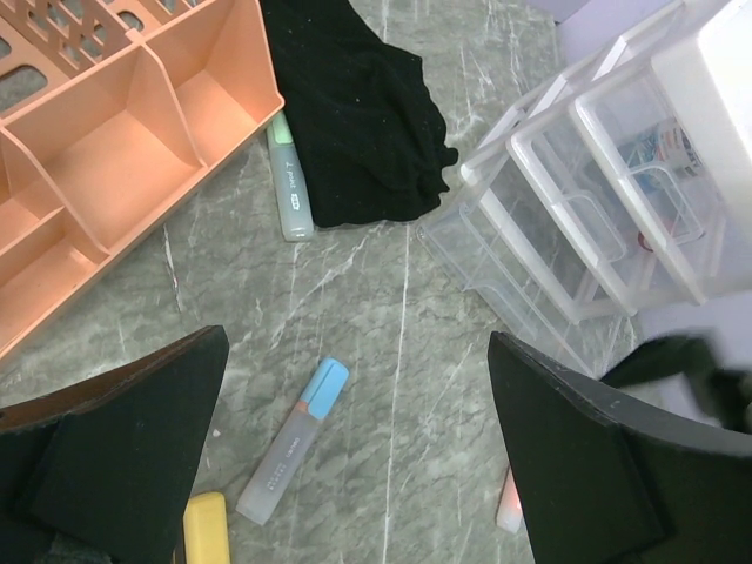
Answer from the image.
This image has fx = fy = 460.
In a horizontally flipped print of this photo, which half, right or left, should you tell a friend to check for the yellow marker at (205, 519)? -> right
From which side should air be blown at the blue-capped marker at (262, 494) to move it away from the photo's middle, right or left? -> right
